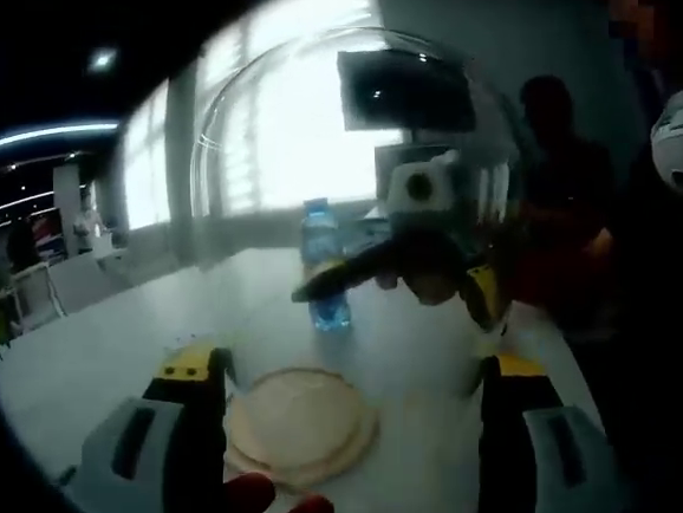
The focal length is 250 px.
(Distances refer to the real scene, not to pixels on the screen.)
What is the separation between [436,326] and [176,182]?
2.66 m

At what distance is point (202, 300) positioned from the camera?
0.60 meters

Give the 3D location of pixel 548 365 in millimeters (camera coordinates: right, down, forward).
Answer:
(250, 137, 204)

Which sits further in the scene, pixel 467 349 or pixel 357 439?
pixel 467 349

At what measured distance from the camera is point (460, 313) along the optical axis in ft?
1.28

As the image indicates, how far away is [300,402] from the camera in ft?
0.76

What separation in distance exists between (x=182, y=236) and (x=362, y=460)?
2.65 metres

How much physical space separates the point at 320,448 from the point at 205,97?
2.58 meters

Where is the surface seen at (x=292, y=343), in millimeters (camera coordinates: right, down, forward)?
(-79, 139, 380)

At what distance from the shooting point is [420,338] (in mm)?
346

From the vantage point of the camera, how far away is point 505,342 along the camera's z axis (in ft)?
0.92

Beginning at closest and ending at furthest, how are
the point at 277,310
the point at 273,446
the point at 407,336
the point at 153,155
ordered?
the point at 273,446
the point at 407,336
the point at 277,310
the point at 153,155

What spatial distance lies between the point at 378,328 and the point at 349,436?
0.23m

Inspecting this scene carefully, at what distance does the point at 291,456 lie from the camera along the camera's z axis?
0.527 ft

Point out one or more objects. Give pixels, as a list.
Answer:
- blue Mizone bottle (323,263)
- open white table (110,339)
- clear dome-shaped plastic cover (358,150)

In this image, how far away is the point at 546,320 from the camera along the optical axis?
0.29 metres

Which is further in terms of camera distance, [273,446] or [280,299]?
[280,299]

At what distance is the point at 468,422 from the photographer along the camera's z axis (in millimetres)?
181
